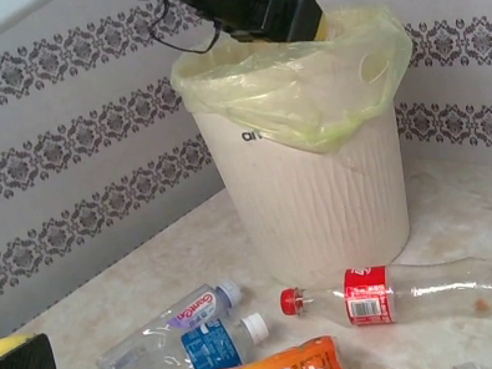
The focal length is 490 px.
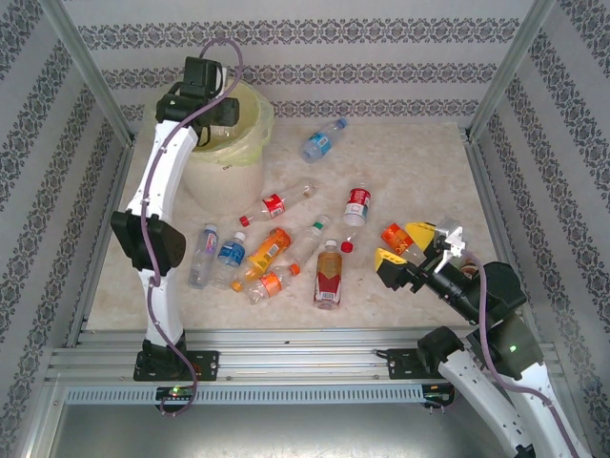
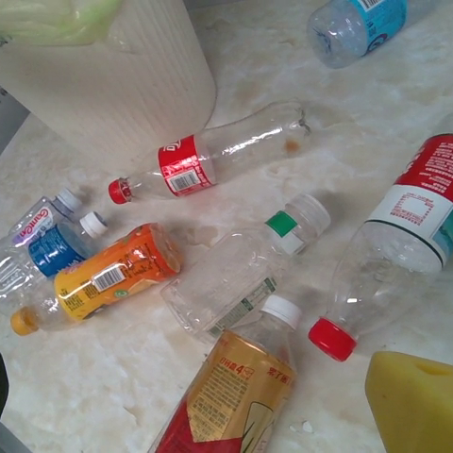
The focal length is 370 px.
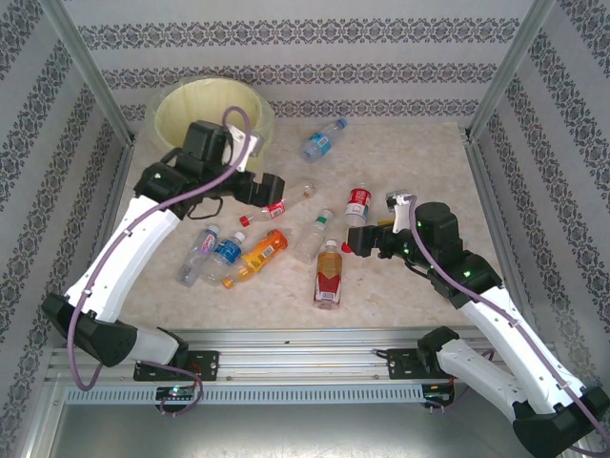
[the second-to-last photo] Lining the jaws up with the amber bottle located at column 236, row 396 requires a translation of 3.6 cm right and 14.4 cm down.
